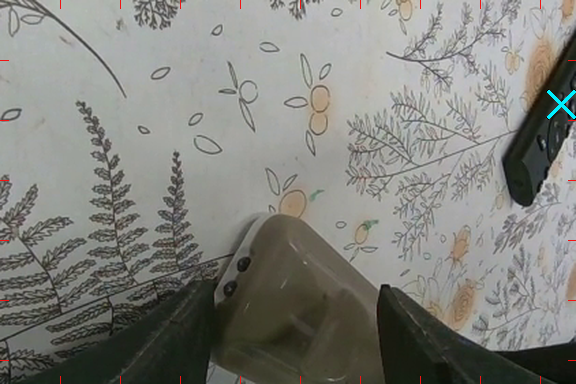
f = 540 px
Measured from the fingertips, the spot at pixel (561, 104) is 24 centimetres away.
